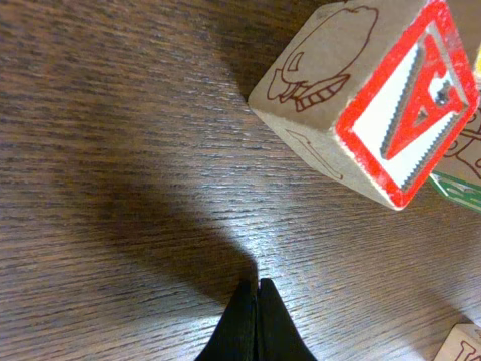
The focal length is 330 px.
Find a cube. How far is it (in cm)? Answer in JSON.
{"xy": [363, 96], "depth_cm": 5.2}
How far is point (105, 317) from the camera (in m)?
0.08
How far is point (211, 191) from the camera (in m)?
0.08
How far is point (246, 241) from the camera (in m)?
0.09
